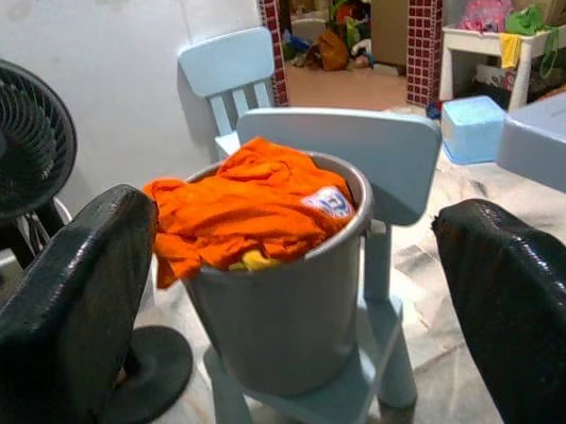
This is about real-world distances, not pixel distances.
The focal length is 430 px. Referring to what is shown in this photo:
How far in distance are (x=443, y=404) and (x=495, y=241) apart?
0.947 metres

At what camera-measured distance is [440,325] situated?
3.442 ft

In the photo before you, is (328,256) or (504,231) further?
(328,256)

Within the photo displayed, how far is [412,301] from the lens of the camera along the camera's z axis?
112.1 centimetres

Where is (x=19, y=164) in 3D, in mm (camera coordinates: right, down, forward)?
(-413, -75, 658)

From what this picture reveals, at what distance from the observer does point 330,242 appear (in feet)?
1.631

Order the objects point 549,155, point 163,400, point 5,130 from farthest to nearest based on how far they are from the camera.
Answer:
point 163,400 > point 5,130 > point 549,155

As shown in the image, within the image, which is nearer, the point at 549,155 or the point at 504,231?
the point at 504,231

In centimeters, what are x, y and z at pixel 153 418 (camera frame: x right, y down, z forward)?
(-28.1, 44.9, 94.1)

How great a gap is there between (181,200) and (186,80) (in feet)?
3.312

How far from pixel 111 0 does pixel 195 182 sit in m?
0.940

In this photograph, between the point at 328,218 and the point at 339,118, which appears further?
the point at 339,118

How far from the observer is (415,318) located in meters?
1.083

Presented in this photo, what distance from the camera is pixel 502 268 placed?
77 mm

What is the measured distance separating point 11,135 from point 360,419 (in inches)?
26.34

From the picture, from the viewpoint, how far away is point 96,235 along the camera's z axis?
7.1 cm

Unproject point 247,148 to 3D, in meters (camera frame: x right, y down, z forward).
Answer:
(-0.059, -0.106, 0.716)

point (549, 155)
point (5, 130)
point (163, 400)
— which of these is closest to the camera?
point (549, 155)

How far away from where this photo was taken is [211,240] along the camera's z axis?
510 millimetres

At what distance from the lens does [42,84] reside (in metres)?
0.631

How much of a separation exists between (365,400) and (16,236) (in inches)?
33.43

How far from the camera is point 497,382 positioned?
0.267 feet

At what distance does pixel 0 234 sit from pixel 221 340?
681 millimetres
